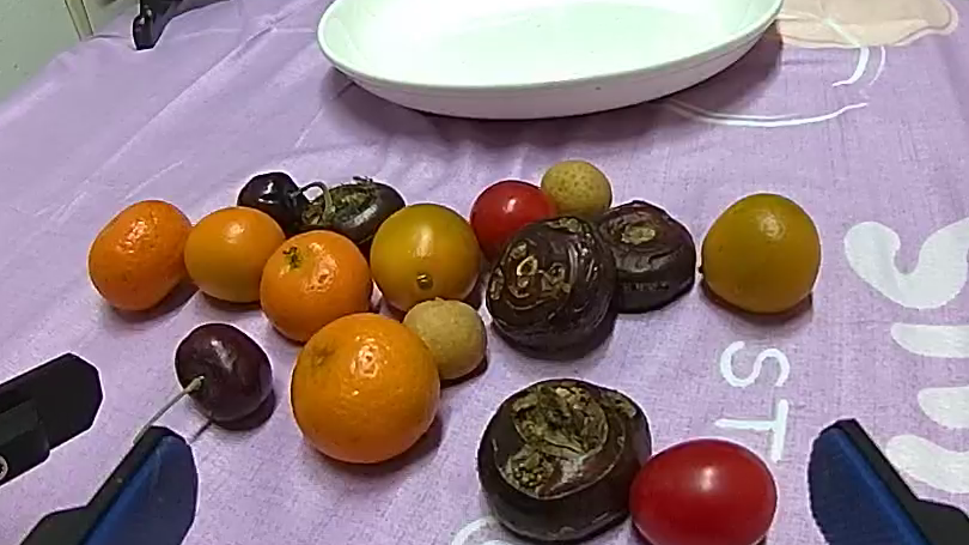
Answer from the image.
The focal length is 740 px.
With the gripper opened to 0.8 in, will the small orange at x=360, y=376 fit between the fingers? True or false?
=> False
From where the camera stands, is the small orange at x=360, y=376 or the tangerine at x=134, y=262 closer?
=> The small orange
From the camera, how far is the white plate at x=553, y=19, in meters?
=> About 0.427 m
